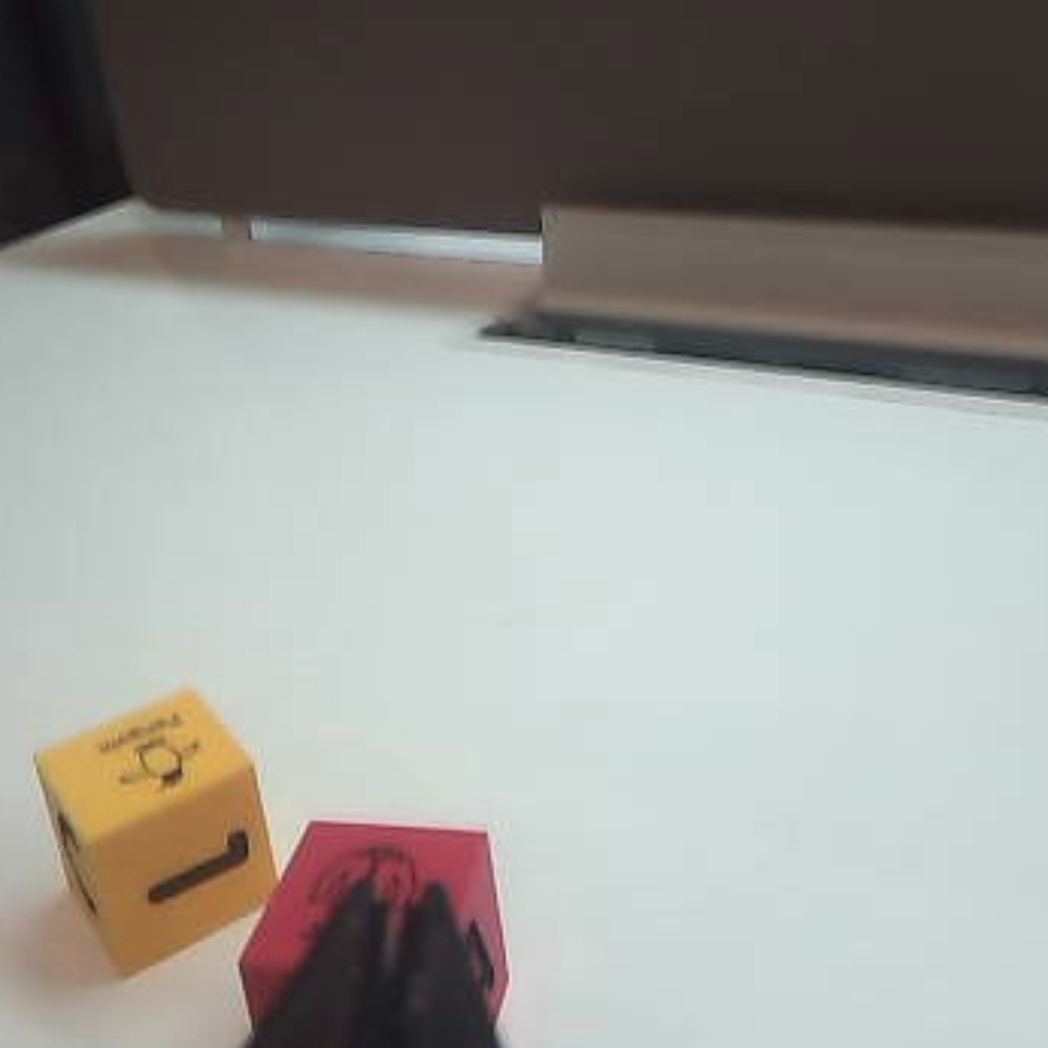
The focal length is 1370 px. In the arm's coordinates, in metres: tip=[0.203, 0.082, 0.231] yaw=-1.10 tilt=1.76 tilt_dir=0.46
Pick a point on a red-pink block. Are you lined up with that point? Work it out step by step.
Red-pink block: at (364, 852)
Going straight down, the gripper lands: below the picture
Error right in the picture ≈ -0.052 m
Error up in the picture ≈ 0.216 m
Picture right, in the arm's axes = (cos(yaw), sin(yaw)) = (cos(-1.10), sin(-1.10)) = (0.454, -0.891)
Picture up, in the arm's axes = (-sin(yaw), cos(yaw)) = (0.891, 0.454)
Move = error right × picture right + error up × picture up = -0.052 × (0.454, -0.891) + 0.216 × (0.891, 0.454) = (0.169, 0.144) m
New position = tip + move = (0.203, 0.082) + (0.169, 0.144) = (0.372, 0.226) m
Distance to move = √(0.169² + 0.144²) = 0.222 m
Lined up (within 0.02 m)? 0.222 ≥ 0.02, so no
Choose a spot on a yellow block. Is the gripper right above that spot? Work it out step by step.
Yellow block: at (155, 828)
Going straight down, the gripper lands: below the picture
Error right in the picture ≈ -0.115 m
Error up in the picture ≈ 0.240 m
Picture right, in the arm's axes = (cos(yaw), sin(yaw)) = (cos(-1.10), sin(-1.10)) = (0.454, -0.891)
Picture up, in the arm's axes = (-sin(yaw), cos(yaw)) = (0.891, 0.454)
Move = error right × picture right + error up × picture up = -0.115 × (0.454, -0.891) + 0.240 × (0.891, 0.454) = (0.162, 0.211) m
New position = tip + move = (0.203, 0.082) + (0.162, 0.211) = (0.365, 0.293) m
Distance to move = √(0.162² + 0.211²) = 0.266 m
Lined up (within 0.02 m)? 0.266 ≥ 0.02, so no
